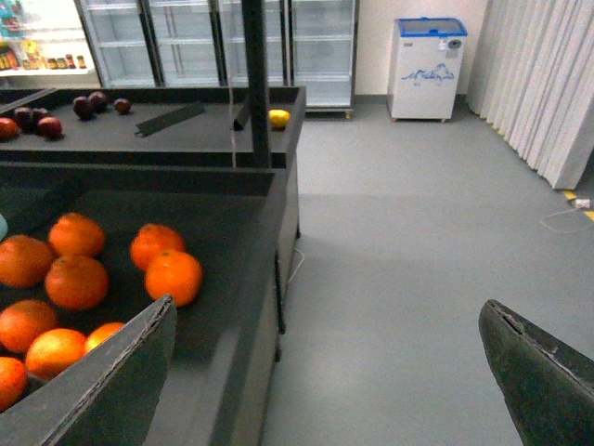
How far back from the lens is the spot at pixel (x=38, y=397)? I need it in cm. Its depth is about 6.4 cm.
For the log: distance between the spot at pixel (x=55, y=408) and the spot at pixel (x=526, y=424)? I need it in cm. The distance is about 9.5 cm.
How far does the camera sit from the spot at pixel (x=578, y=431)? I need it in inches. The spot at pixel (x=578, y=431) sits about 2.7 in away.
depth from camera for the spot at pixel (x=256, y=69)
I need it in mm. The spot at pixel (x=256, y=69) sits about 856 mm away.
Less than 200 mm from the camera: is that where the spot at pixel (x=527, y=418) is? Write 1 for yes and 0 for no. 1
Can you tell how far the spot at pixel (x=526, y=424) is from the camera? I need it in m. 0.082 m.
